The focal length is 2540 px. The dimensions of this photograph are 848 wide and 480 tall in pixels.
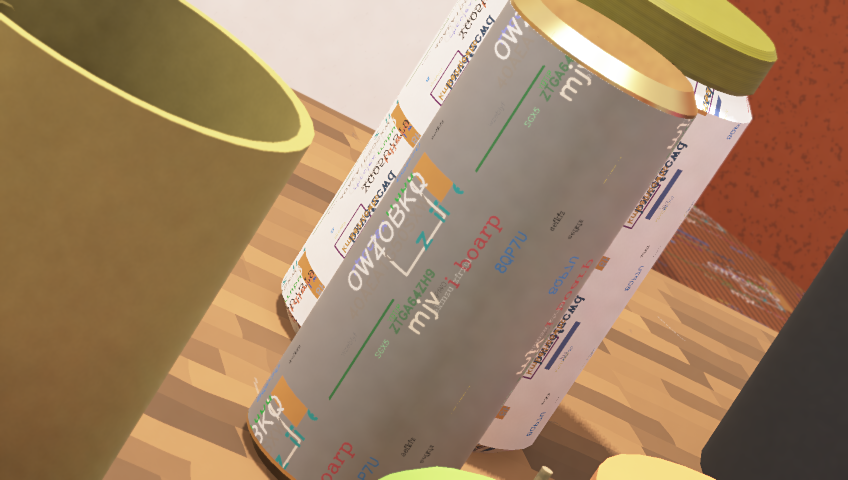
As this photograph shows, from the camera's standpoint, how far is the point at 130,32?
51.6cm

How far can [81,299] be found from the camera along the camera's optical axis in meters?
0.452

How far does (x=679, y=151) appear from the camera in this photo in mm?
686

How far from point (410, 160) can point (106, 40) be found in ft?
0.390

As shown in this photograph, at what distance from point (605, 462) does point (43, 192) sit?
8.58 inches

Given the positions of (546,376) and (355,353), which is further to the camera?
(546,376)

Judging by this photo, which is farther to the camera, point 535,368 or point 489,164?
point 535,368

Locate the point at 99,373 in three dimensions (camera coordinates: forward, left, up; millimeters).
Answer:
(464, 59, -24)

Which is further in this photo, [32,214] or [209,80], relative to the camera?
[209,80]

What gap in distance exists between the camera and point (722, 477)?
0.809 m

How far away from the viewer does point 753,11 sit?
4.273 metres

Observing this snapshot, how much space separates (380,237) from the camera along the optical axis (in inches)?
24.15

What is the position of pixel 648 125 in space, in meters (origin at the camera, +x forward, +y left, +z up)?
(0.593, -0.052, 0.027)

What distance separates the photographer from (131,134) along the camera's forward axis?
44.0 centimetres

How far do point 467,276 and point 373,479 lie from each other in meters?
0.057

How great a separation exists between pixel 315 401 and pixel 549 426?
0.175 metres

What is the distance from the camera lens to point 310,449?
2.027 ft

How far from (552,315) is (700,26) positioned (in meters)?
0.104

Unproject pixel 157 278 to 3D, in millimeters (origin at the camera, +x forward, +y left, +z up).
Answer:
(458, 48, -7)

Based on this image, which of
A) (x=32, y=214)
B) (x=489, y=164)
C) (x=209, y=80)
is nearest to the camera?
(x=32, y=214)

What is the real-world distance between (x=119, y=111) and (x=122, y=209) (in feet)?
0.061

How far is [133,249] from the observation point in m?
0.451

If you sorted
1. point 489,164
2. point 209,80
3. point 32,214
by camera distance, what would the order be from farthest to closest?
point 489,164 → point 209,80 → point 32,214
